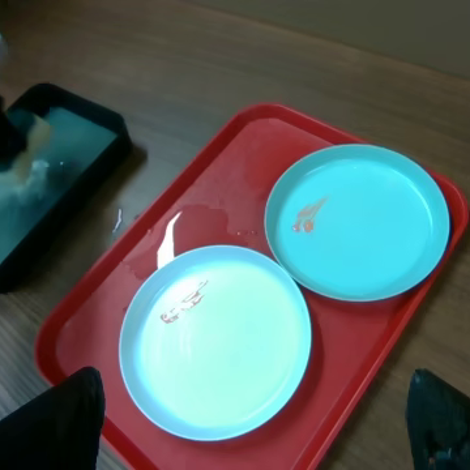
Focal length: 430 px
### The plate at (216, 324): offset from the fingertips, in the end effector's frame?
1.6 in to the left, 7.3 in down, 10.7 in forward

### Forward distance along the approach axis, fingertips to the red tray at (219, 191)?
15.8 in

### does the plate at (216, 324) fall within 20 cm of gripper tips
No

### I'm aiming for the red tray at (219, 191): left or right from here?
Left

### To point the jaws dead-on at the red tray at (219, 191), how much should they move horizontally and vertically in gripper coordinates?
1.7 in to the left, 3.6 in down

